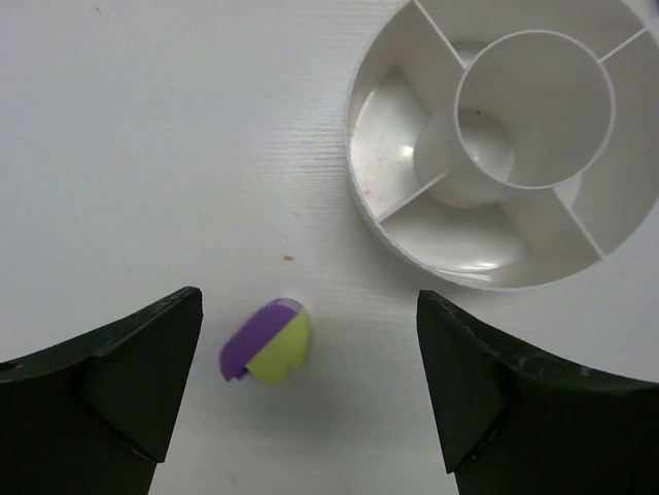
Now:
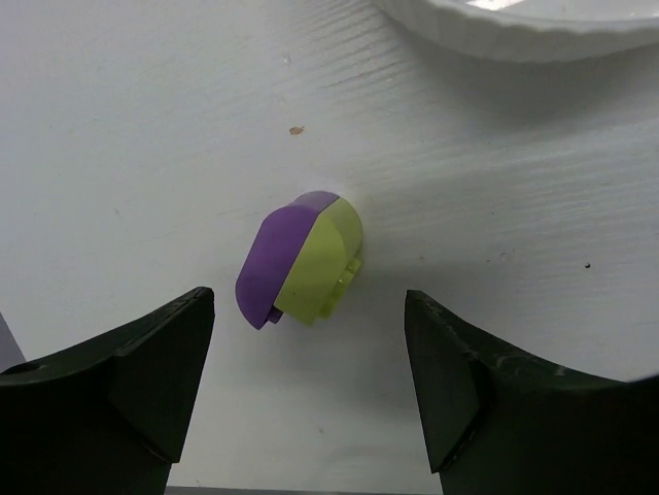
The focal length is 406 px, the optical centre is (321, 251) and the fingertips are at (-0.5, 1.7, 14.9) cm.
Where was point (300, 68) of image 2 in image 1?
[302, 224]
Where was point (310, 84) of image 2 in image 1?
[306, 234]
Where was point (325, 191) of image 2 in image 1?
[296, 300]
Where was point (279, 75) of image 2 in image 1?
[288, 223]
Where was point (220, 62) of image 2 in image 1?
[254, 202]
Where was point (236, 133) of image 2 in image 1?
[247, 247]
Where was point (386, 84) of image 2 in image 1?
[349, 250]
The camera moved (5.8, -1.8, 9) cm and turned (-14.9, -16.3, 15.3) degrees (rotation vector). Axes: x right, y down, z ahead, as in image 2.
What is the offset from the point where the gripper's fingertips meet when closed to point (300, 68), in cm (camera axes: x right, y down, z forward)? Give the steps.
In image 1: (302, 224)
Lens distortion: small
With the camera's turn undone = (302, 224) rotated by (14.9, 16.3, -15.3) degrees = (399, 102)
Disparity in x = 399 - 300 = 99 px
Pixels from centre = 399 - 321 = 78 px
Depth = (focal length * move right - pixels from centre * move ahead) / disparity = (406 * 5.8 - 78 * 9) / 99 = (2354.8 - 702) / 99 = 1652.8 / 99 = 16.7 cm
Right of the camera = (x - centre x) * depth / focal length = (300 - 321) * 16.7 / 406 = -0.9 cm
Down from the camera = (y - centre y) * depth / focal length = (68 - 251) * 16.7 / 406 = -7.5 cm
Offset = (right, down, depth) - fingertips = (-0.9, -7.5, 16.7) - (-0.5, 1.7, 14.9) = (-0.4, -9.2, 1.8) cm
Between the fingers? no
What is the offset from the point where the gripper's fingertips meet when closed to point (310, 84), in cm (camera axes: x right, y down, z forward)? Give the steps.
In image 1: (306, 234)
Lens distortion: small
With the camera's turn undone = (306, 234) rotated by (14.9, 16.3, -15.3) degrees = (406, 112)
Disparity in x = 406 - 310 = 96 px
Pixels from centre = 406 - 321 = 85 px
Depth = (focal length * move right - pixels from centre * move ahead) / disparity = (406 * 5.8 - 85 * 9) / 96 = (2354.8 - 765) / 96 = 1589.8 / 96 = 16.6 cm
Right of the camera = (x - centre x) * depth / focal length = (310 - 321) * 16.6 / 406 = -0.4 cm
Down from the camera = (y - centre y) * depth / focal length = (84 - 251) * 16.6 / 406 = -6.8 cm
Offset = (right, down, depth) - fingertips = (-0.4, -6.8, 16.6) - (-0.5, 1.7, 14.9) = (0.1, -8.5, 1.7) cm
Between the fingers? no
